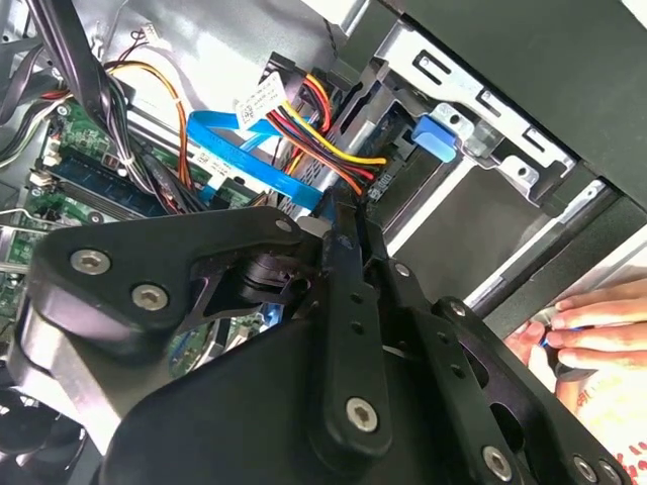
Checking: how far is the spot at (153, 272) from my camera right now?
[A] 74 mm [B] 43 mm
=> [A]
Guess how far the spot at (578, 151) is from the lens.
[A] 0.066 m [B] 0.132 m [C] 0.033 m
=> [B]
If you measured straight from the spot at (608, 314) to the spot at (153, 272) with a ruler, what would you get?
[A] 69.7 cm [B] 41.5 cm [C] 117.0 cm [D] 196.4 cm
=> [B]
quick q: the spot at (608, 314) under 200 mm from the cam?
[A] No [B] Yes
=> [A]
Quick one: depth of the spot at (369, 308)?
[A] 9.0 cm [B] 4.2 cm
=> [A]
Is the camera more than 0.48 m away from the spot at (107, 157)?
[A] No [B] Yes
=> [A]
